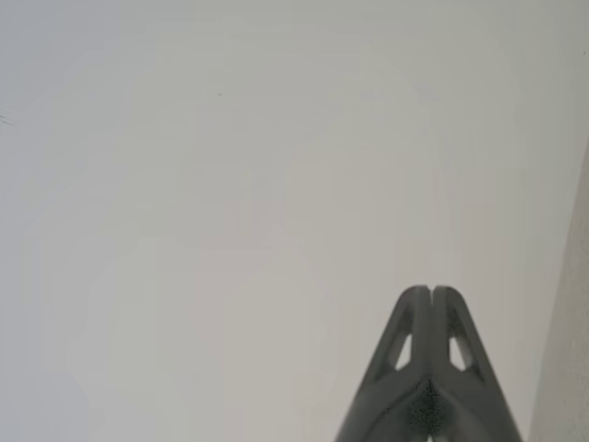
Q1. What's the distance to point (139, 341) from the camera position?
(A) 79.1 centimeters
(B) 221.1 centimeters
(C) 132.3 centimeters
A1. A

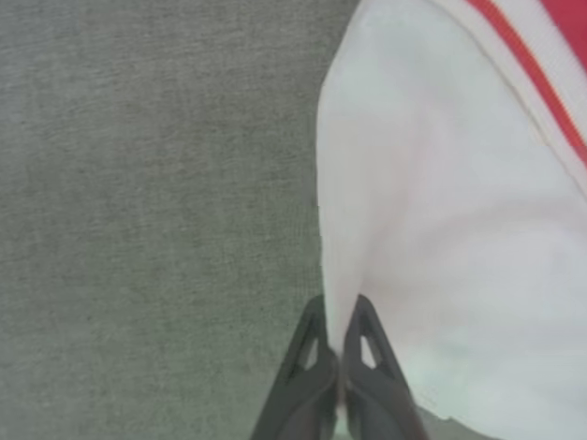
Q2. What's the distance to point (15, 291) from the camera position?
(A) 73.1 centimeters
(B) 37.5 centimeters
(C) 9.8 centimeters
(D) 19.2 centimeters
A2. D

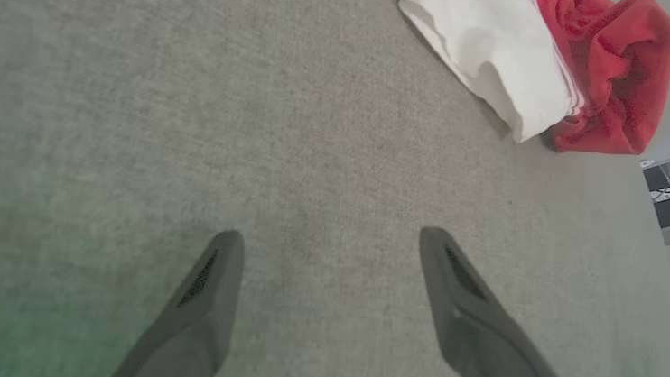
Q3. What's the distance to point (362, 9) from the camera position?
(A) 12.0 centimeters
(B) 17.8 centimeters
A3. B

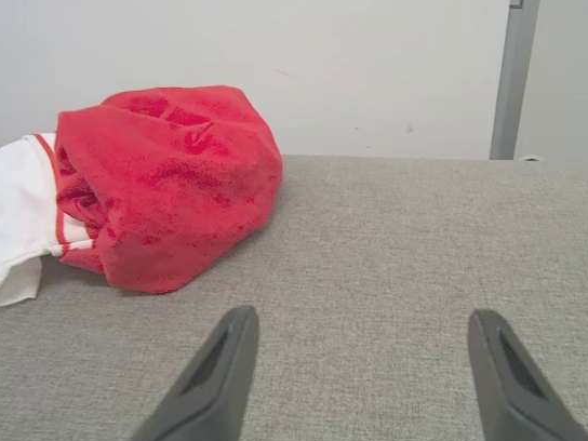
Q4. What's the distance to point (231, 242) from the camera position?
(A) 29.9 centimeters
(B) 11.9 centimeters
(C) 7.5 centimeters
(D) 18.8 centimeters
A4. A

